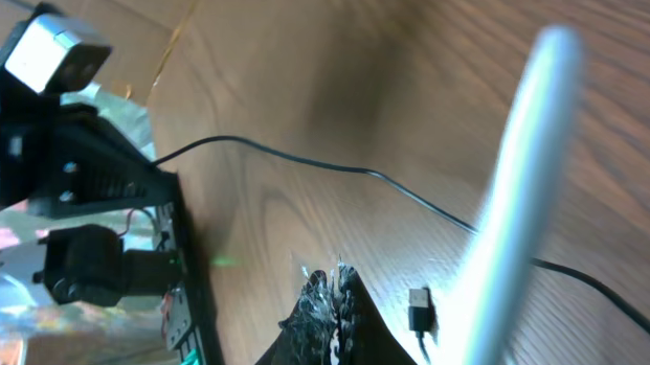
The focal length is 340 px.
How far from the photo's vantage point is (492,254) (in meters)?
0.222

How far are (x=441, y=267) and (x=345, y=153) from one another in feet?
0.471

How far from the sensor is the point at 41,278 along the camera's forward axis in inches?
14.48

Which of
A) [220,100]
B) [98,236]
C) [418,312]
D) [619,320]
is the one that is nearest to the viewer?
[619,320]

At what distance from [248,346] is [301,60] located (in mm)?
344

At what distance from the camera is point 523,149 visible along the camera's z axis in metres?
0.223

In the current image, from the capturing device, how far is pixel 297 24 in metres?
0.453

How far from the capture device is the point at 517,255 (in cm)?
21.2

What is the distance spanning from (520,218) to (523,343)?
2.95 inches

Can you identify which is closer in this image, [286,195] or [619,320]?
[619,320]

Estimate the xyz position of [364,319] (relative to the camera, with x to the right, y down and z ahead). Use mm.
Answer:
(8, 29, 71)

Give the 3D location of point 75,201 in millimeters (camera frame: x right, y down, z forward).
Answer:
(-170, 13, 230)

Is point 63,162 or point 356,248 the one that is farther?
point 356,248

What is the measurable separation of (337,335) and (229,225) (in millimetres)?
417

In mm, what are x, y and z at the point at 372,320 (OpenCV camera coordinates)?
(10, 29, 71)

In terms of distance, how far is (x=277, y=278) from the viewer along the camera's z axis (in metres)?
0.366

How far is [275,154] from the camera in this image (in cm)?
42.1

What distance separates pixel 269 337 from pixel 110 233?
0.247 m

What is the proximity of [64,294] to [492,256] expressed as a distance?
0.428 meters

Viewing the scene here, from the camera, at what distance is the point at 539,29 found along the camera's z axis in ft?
0.762

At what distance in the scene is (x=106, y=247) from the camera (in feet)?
1.354

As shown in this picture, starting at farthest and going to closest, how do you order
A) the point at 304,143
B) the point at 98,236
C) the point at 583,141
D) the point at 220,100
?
the point at 220,100 → the point at 98,236 → the point at 304,143 → the point at 583,141

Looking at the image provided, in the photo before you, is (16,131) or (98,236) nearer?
(16,131)
